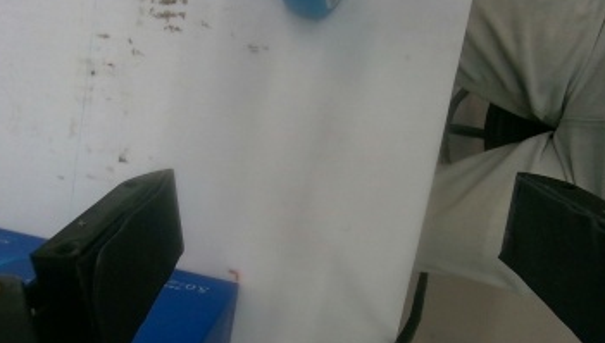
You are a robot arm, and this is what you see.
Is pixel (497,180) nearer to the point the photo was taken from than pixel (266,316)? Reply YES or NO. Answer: NO
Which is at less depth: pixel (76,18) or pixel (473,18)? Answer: Closer: pixel (76,18)
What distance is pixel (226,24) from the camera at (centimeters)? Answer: I'd estimate 30.4cm.
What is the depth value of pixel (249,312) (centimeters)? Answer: Its depth is about 32.3cm.
